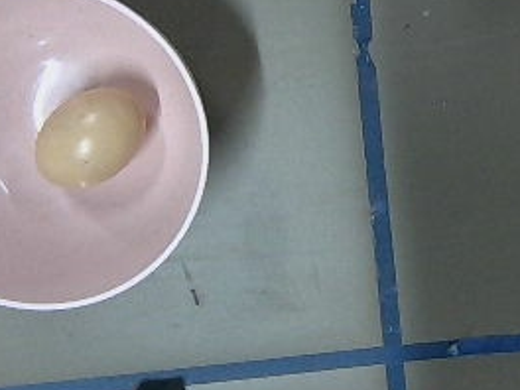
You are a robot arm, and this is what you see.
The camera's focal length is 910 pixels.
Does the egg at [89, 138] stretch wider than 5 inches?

No

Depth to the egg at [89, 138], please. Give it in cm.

42.7 centimetres

